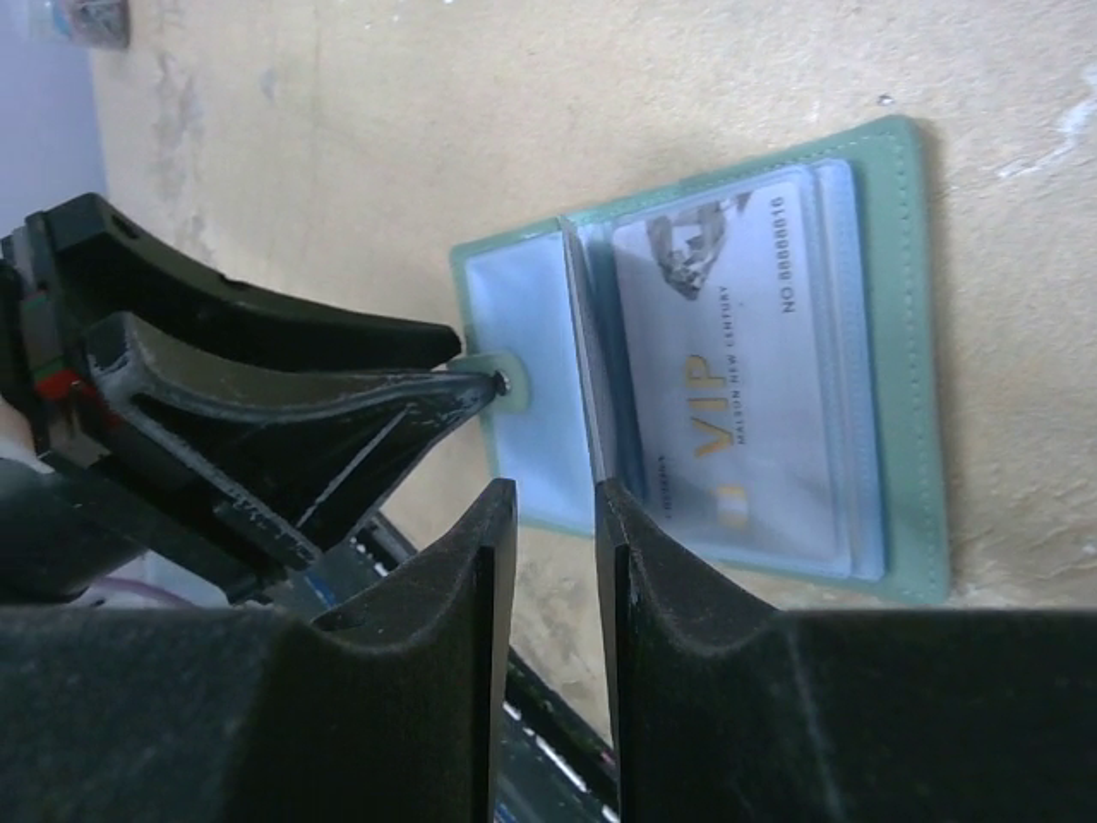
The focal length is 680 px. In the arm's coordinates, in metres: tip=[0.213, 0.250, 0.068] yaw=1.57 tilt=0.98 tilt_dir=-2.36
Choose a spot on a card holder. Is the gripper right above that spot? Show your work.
Card holder: at (756, 398)
Spot straight below the gripper: (680, 448)
Error right in the image ≈ 0.022 m
Error up in the image ≈ 0.017 m
Image right, in the arm's axes = (cos(yaw), sin(yaw)) = (cos(1.57), sin(1.57)) = (0.001, 1.000)
Image up, in the arm's axes = (-sin(yaw), cos(yaw)) = (-1.000, 0.001)
Move = error right * image right + error up * image up = 0.022 * (0.001, 1.000) + 0.017 * (-1.000, 0.001) = (-0.017, 0.022) m
Goal = tip + move = (0.213, 0.250) + (-0.017, 0.022) = (0.196, 0.272) m
Length of the move = sqrt((-0.017)^2 + 0.022^2) = 0.028 m
Lined up (within 0.02 m)? 0.028 >= 0.02, so no
